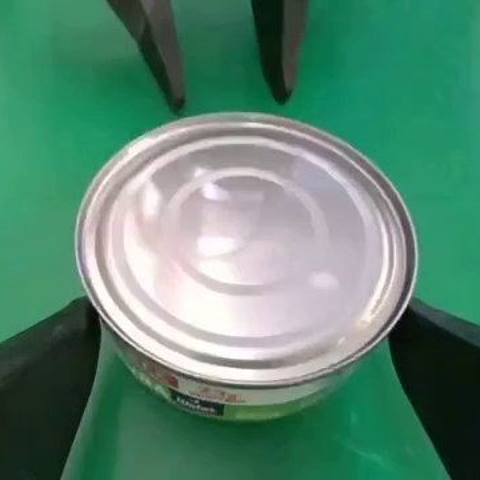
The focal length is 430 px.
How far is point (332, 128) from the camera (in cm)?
18.7
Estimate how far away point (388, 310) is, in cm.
8.8
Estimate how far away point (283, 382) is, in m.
0.080
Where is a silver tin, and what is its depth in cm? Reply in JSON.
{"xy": [247, 252], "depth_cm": 9.4}
